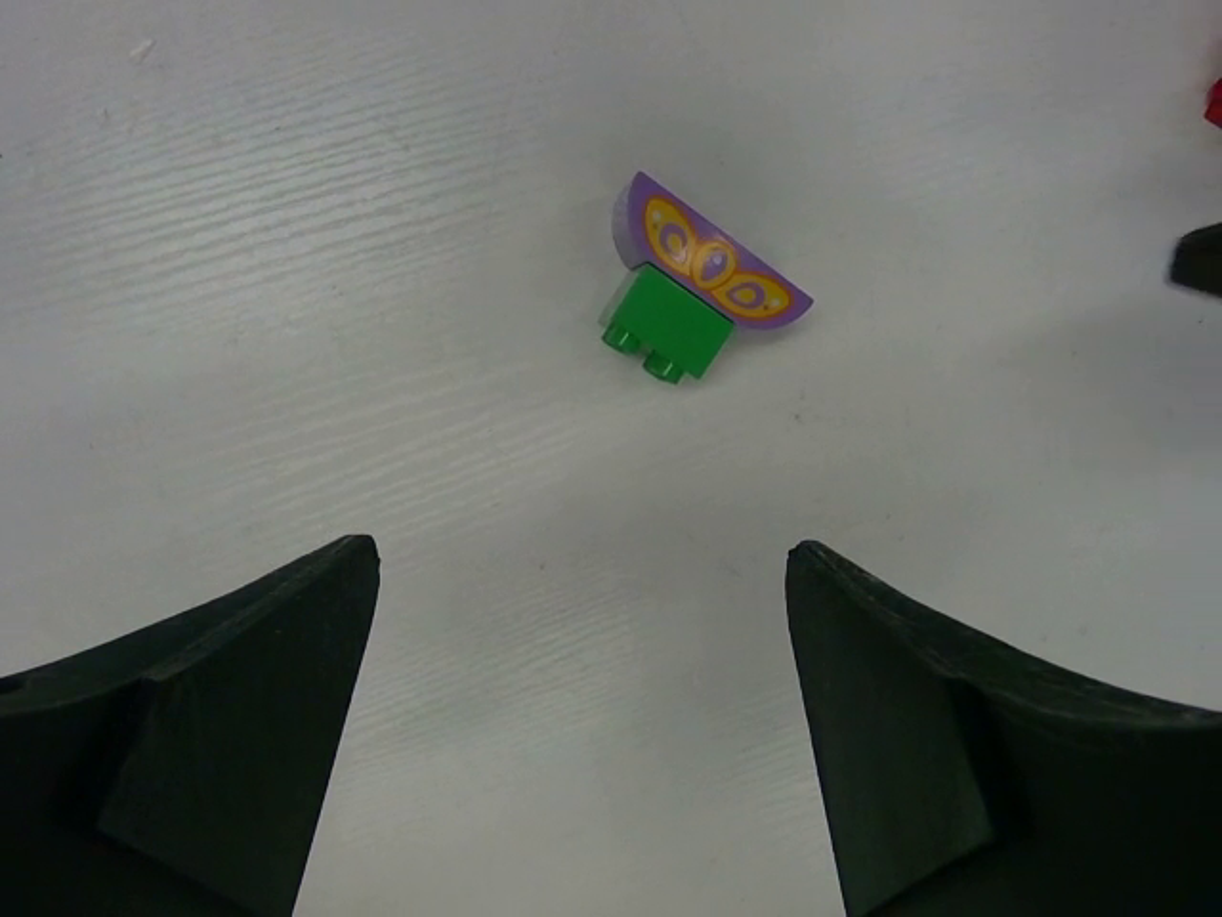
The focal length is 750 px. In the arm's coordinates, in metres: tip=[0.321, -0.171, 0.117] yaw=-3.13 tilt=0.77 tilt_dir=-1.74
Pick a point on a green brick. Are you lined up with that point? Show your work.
Green brick: at (663, 323)
Spot straight below the gripper: (536, 484)
Gap right in the image ≈ 0.034 m
Gap up in the image ≈ 0.051 m
Image right, in the arm's axes = (cos(yaw), sin(yaw)) = (cos(-3.13), sin(-3.13)) = (-1.000, -0.012)
Image up, in the arm's axes = (-sin(yaw), cos(yaw)) = (0.012, -1.000)
Move = gap right × image right + gap up × image up = 0.034 × (-1.000, -0.012) + 0.051 × (0.012, -1.000) = (-0.033, -0.051) m
Goal = tip + move = (0.321, -0.171) + (-0.033, -0.051) = (0.288, -0.222) m
Length of the move = √((-0.033)² + (-0.051)²) = 0.061 m
Lined up (within 0.02 m)? 0.061 ≥ 0.02, so no
